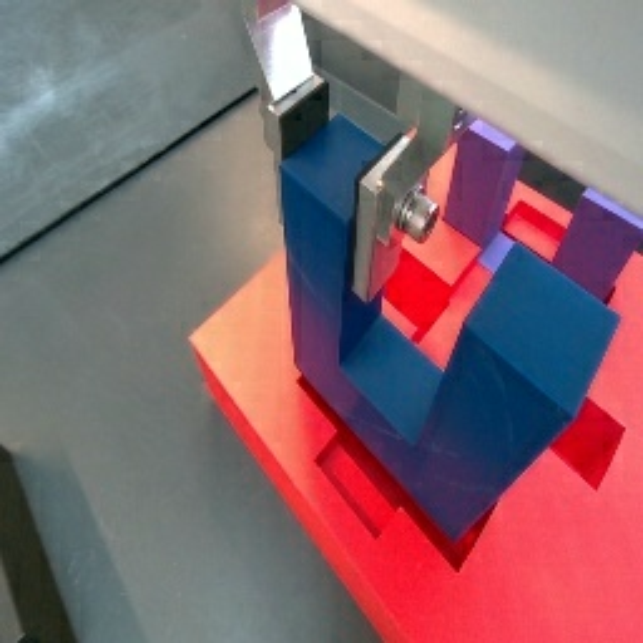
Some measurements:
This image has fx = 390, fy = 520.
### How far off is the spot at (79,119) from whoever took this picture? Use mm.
373mm

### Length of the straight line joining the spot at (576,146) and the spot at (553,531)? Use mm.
158mm

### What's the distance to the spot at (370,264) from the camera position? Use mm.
129mm

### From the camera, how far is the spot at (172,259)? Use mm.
339mm

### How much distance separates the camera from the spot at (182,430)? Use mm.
265mm

